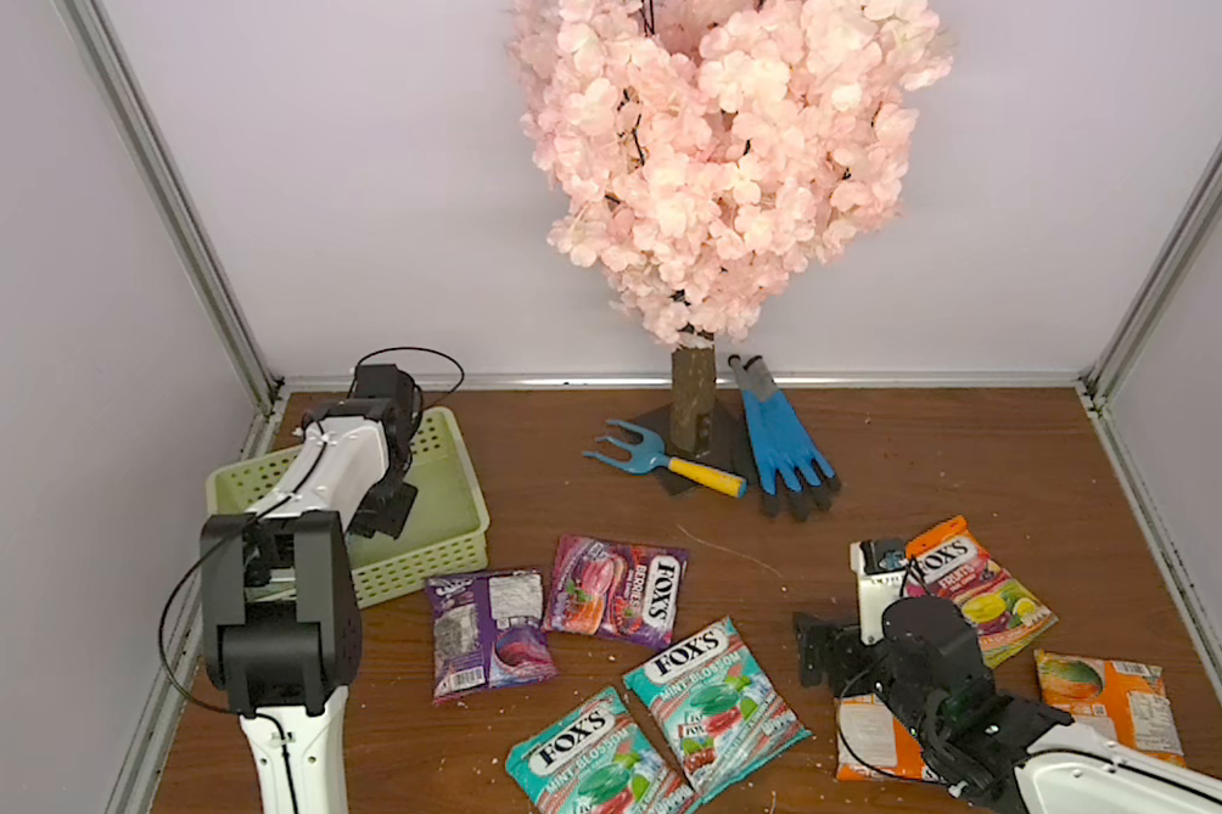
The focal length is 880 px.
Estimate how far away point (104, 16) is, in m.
0.875
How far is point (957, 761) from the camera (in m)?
0.644
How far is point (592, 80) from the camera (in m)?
0.630
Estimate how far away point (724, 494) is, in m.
1.098
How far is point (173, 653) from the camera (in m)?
1.039
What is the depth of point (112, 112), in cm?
92.3
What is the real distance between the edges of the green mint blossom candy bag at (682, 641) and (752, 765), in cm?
14.5
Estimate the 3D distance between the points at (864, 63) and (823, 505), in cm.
56.8
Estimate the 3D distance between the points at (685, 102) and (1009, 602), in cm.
66.8
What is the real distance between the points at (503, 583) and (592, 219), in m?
0.432
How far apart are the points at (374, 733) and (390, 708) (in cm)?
3.1
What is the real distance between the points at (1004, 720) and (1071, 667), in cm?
34.1
